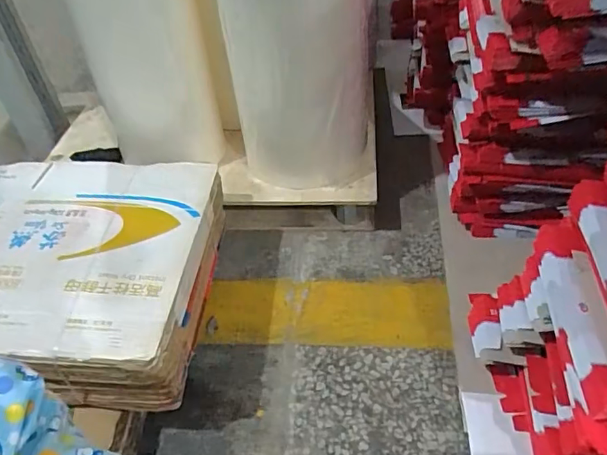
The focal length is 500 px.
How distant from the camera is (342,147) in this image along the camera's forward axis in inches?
42.77

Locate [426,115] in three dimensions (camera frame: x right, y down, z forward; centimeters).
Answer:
(33.4, -30.7, 136.1)

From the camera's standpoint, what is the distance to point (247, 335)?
92.0 cm

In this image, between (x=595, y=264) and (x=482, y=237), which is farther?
(x=482, y=237)

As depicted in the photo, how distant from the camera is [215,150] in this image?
1119 millimetres

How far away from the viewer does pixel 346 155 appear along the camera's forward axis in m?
1.097

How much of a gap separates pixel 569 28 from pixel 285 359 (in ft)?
2.162

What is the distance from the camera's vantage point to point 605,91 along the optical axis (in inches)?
30.24

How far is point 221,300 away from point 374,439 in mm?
387

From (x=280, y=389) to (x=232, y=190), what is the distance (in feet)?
1.401

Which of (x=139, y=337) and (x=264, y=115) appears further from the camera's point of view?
(x=264, y=115)

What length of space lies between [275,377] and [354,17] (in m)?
0.628

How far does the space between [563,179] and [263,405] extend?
66.7 centimetres

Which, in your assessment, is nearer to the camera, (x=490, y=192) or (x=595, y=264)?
(x=595, y=264)

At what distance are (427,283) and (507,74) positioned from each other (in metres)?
0.406

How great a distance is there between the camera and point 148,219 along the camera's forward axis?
0.816 m

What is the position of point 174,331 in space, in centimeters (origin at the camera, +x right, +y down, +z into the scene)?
(-18.6, 15.0, 71.0)

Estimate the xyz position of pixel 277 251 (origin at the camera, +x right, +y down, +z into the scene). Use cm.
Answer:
(-5.3, 4.9, 102.0)

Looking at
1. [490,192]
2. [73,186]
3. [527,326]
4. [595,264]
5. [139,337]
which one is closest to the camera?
[595,264]

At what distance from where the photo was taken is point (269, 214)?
1093mm

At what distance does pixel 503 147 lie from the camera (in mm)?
889

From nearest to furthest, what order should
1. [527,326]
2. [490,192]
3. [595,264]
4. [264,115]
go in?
[595,264]
[527,326]
[490,192]
[264,115]

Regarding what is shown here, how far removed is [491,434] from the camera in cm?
76.2
